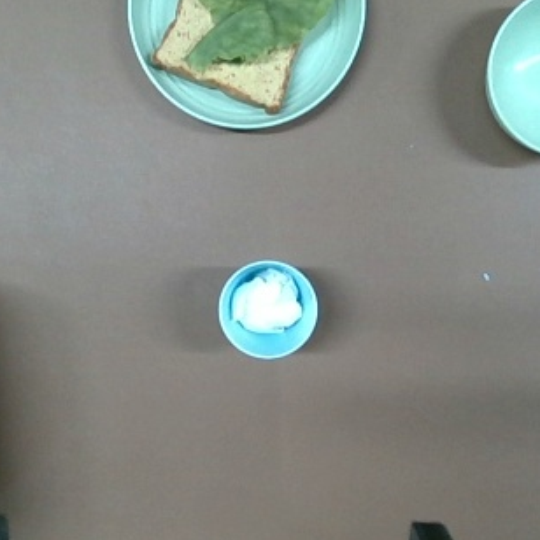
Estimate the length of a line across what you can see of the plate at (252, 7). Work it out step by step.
Actual size ~ 20.0 cm
Opposite edges: (128, 7), (365, 7)
Size in pixels = 365 - 128 = 237 px
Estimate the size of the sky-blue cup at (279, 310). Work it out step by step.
Actual size ~ 8.3 cm
Opposite edges: (218, 310), (316, 310)
Size in pixels = 316 - 218 = 98 px
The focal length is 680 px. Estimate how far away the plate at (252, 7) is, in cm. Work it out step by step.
Depth = focal length * actual size / size in pixels = 680 * 20.0 / 237 = 57.4 cm
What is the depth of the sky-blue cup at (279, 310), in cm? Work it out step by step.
Depth = focal length * actual size / size in pixels = 680 * 8.3 / 98 = 57.6 cm
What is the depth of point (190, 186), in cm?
60.8
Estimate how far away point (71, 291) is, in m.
0.620
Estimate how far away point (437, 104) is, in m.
0.594
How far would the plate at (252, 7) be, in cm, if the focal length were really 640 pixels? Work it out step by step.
Depth = focal length * actual size / size in pixels = 640 * 20.0 / 237 = 54.0 cm
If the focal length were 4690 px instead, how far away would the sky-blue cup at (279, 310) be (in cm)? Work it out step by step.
Depth = focal length * actual size / size in pixels = 4690 * 8.3 / 98 = 397.2 cm
